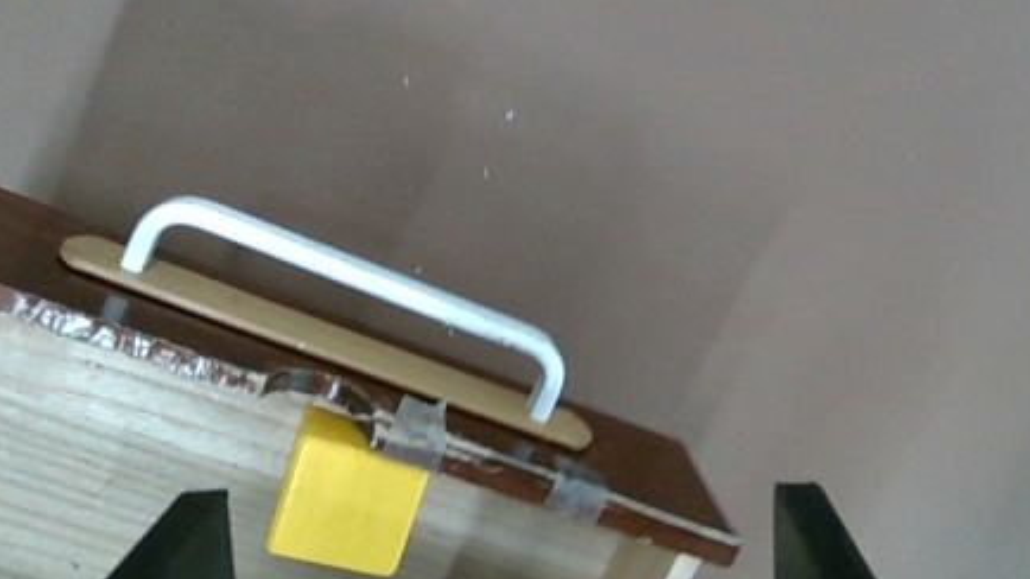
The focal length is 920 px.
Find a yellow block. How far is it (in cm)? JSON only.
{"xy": [347, 511], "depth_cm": 32.9}
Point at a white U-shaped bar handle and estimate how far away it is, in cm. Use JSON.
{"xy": [205, 214], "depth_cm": 31.8}
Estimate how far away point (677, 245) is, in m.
0.504
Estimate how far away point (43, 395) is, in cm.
35.3
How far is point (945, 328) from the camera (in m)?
0.540
